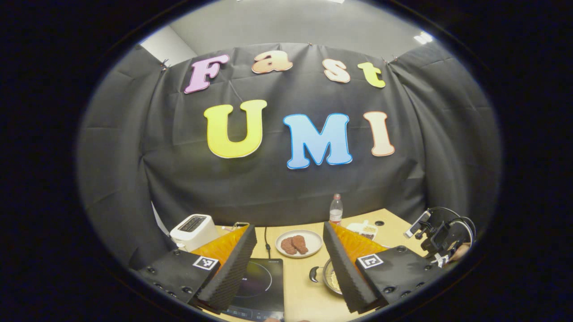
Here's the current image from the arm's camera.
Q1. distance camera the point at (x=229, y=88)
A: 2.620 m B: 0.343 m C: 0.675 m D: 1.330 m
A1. C: 0.675 m

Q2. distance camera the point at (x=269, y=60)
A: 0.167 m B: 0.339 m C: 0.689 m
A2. C: 0.689 m

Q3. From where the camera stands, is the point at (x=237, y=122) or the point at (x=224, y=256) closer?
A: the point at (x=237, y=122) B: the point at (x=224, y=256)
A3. B: the point at (x=224, y=256)

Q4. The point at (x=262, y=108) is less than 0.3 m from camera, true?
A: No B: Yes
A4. A: No

